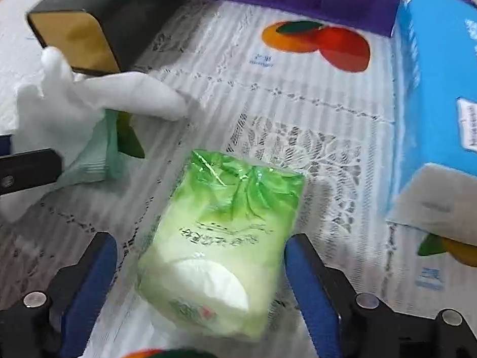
Question: With the camera held level facing north, which way from centre lies the blue tissue package, east or west?
Answer: East.

Question: In the camera's view, should the gripper head right or left to get from the blue tissue package to the green tissue pack?
Answer: Left.

